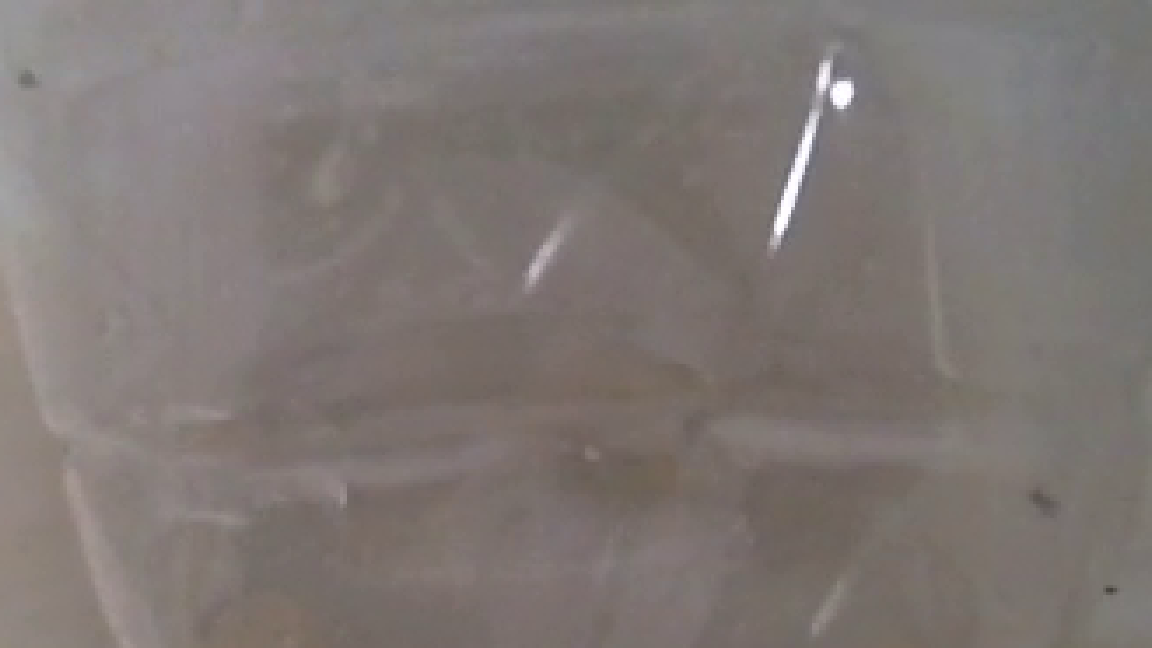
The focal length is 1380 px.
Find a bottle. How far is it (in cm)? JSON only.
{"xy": [583, 99], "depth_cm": 10.9}
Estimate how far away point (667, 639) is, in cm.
9.8
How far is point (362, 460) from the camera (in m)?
0.104
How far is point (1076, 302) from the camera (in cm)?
10.9
